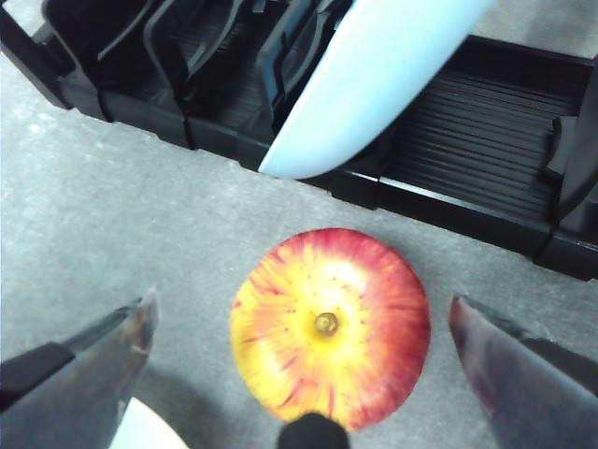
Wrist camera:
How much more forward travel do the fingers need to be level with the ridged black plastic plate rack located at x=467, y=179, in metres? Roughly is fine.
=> Estimated 0.09 metres.
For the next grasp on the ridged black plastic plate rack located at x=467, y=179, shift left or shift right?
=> The answer is right.
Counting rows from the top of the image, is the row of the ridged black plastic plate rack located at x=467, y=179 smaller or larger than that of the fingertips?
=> The row number is smaller for the ridged black plastic plate rack located at x=467, y=179.
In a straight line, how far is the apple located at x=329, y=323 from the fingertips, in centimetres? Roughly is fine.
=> My estimate: 1 centimetre.
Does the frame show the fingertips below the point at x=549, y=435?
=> No.
